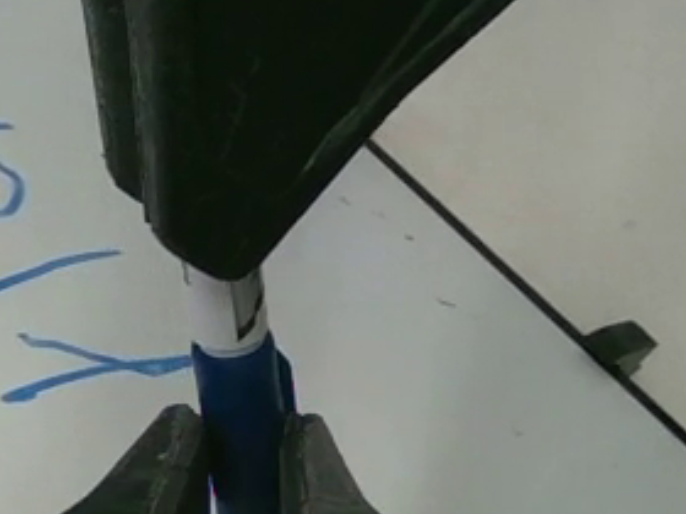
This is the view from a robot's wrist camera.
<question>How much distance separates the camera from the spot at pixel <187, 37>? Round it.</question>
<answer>0.10 meters.</answer>
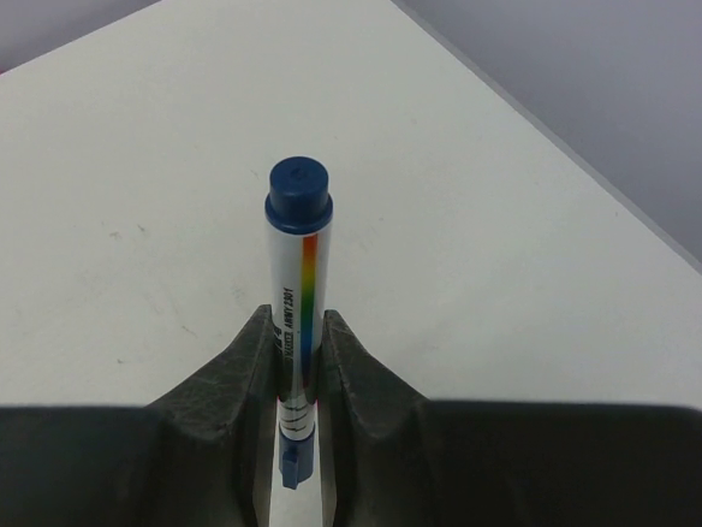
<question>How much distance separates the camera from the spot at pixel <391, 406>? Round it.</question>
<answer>0.08 meters.</answer>
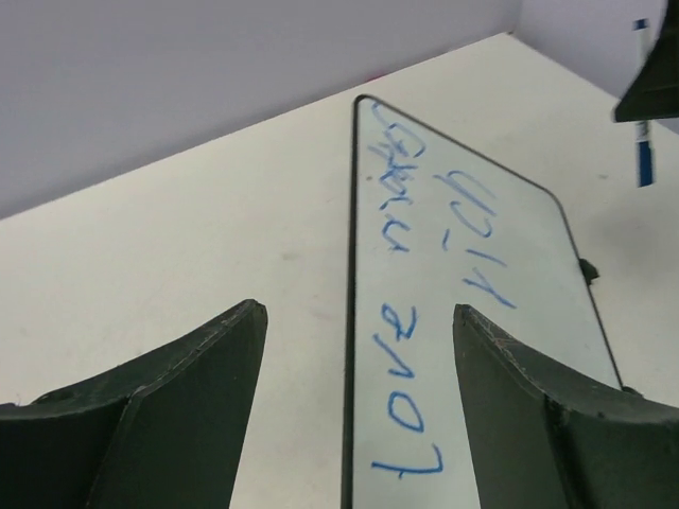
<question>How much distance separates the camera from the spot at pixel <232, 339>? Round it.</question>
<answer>0.12 meters.</answer>
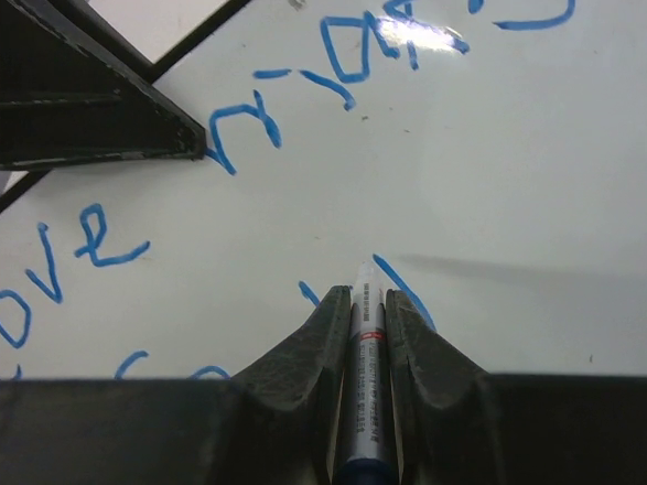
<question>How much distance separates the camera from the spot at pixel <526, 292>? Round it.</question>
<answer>0.21 meters.</answer>
